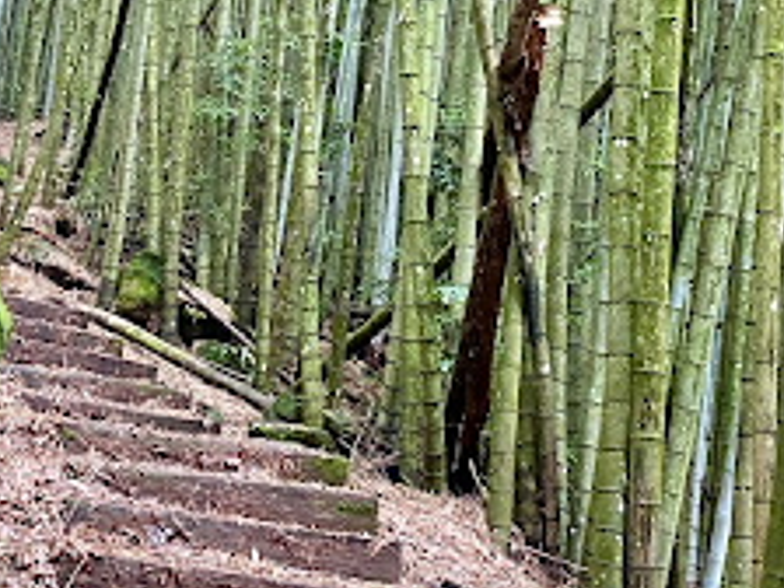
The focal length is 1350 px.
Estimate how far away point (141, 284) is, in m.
5.219
